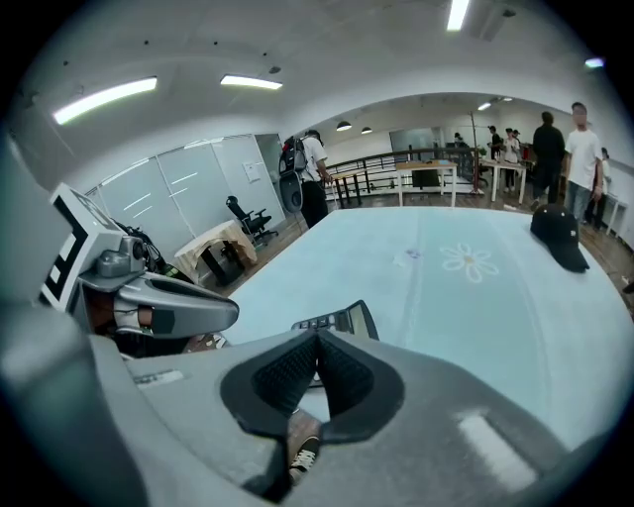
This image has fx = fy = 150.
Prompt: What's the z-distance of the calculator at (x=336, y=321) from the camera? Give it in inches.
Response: Maybe 9.0 in.

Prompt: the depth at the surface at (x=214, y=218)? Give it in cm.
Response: It's about 247.5 cm away.

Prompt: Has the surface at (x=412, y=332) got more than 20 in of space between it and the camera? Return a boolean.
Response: False

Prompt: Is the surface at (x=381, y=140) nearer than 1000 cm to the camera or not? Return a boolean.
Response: True

